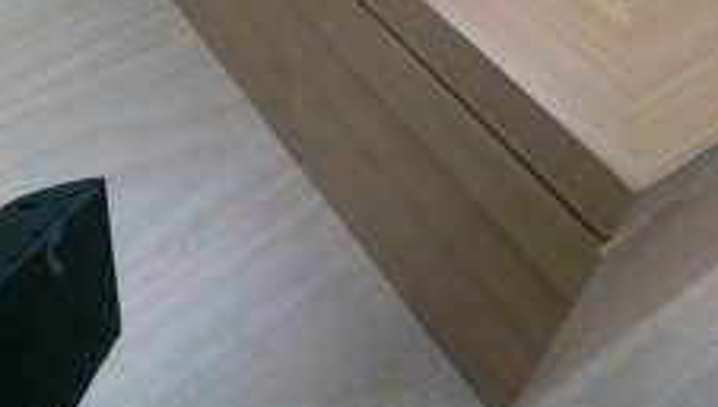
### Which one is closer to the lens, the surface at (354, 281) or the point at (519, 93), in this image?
point at (519, 93)

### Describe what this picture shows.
A corner of a wooden box-like object with a seam along its side rests on a pale wood-grain surface, with a dark gripper part at the left edge.

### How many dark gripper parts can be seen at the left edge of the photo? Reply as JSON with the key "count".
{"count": 1}

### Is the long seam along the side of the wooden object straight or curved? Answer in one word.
Straight

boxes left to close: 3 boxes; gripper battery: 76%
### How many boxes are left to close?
3 boxes

